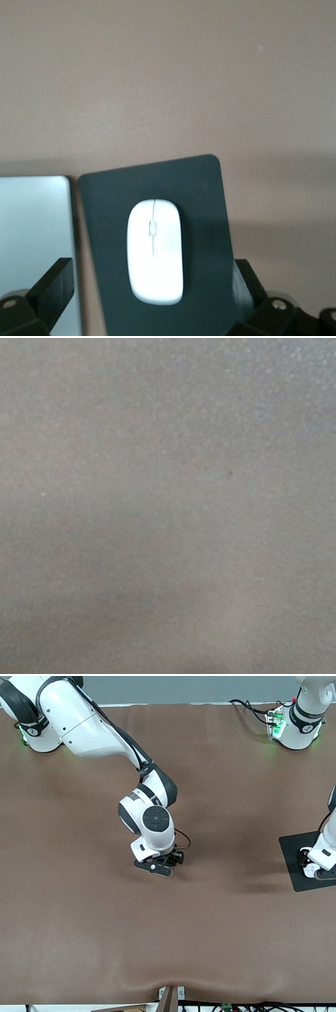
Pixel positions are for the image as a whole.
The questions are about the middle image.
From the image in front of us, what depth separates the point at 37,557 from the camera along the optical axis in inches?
5.30

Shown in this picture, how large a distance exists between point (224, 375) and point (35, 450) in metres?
0.043

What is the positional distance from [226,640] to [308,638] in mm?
18

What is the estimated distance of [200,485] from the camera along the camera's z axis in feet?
0.448

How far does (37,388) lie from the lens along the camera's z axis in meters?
0.131

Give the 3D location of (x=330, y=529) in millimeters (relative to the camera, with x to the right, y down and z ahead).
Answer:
(34, 5, 140)

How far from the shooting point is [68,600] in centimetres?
13.6

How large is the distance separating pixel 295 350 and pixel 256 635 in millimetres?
61

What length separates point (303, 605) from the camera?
0.463ft

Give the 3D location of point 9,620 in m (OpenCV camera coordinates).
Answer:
(-0.034, 0.025, 0.135)

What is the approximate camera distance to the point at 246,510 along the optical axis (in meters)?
0.138

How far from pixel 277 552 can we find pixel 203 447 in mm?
28

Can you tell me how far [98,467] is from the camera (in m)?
0.134

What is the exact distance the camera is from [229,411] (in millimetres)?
136

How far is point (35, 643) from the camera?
136mm

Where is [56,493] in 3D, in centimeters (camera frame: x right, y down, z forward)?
(-2.4, -0.3, 13.4)

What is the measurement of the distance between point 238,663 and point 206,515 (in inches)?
1.32

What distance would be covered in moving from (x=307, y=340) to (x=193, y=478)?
0.121 ft
